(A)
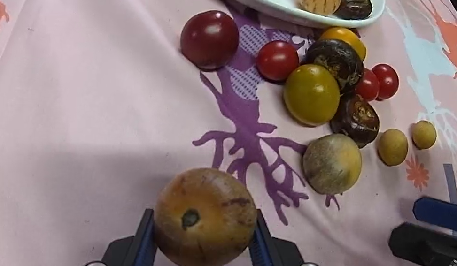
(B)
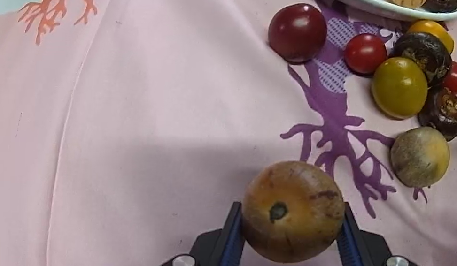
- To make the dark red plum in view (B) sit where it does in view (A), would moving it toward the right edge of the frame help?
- no
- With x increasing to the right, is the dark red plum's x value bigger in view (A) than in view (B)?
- no
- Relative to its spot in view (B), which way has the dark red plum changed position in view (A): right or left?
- left
